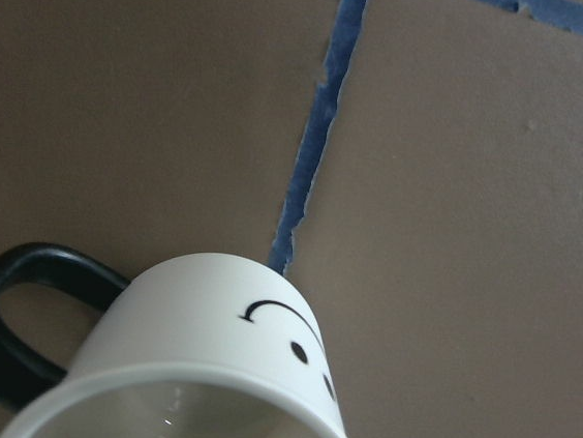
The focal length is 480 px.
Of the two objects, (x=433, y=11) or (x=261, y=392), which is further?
(x=433, y=11)

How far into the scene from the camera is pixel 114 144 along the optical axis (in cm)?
16.9

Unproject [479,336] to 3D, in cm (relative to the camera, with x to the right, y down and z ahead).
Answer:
(8.1, 5.1, 20.9)

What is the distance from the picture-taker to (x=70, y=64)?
0.159 m

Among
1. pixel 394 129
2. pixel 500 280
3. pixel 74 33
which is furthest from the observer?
pixel 500 280

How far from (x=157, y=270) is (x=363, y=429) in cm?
12.0

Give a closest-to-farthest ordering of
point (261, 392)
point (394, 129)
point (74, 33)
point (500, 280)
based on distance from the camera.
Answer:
point (261, 392), point (74, 33), point (394, 129), point (500, 280)

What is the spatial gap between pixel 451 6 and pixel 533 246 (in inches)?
3.97

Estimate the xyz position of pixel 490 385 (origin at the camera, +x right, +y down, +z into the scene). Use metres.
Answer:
(0.090, 0.075, 0.218)

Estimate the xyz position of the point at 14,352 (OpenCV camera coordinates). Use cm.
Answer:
(-8.4, 4.0, 14.4)

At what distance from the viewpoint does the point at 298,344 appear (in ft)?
0.497

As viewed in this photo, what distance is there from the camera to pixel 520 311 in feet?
0.681

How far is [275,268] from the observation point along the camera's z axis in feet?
0.624

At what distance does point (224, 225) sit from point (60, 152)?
63 mm

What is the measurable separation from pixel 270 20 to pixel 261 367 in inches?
4.38

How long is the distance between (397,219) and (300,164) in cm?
4.4

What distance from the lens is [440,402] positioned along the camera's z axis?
218 millimetres

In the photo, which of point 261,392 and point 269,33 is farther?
point 269,33

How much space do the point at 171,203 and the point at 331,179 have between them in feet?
0.198

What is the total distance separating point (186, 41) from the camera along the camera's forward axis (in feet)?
0.528

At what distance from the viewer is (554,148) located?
186 millimetres

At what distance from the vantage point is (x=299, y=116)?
0.566 ft
